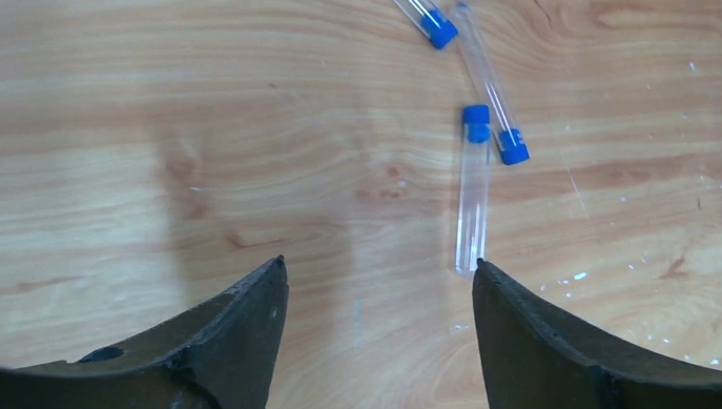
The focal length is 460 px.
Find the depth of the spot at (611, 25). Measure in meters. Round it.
About 0.26 meters from the camera.
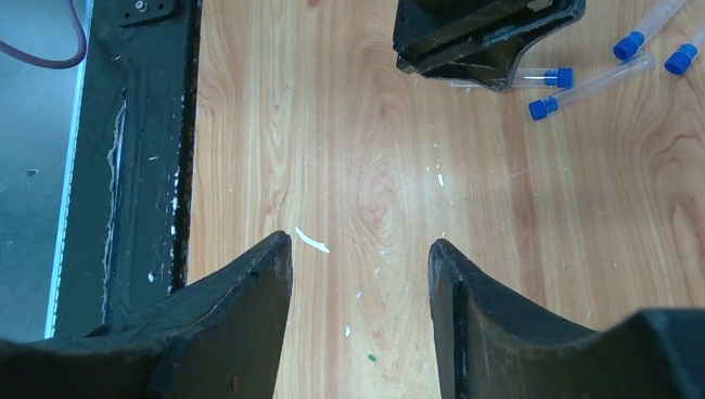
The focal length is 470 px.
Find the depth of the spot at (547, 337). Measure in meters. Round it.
About 0.07 meters from the camera.
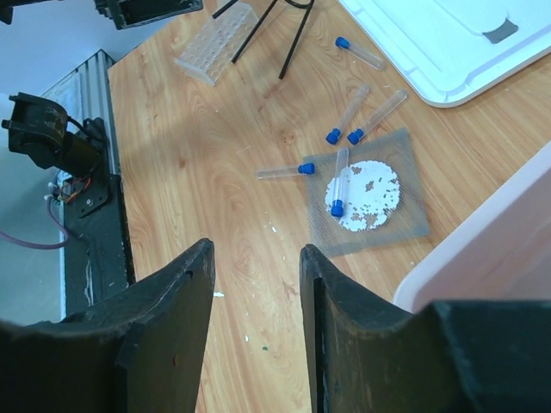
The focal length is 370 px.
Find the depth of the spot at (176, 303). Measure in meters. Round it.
About 0.09 meters from the camera.
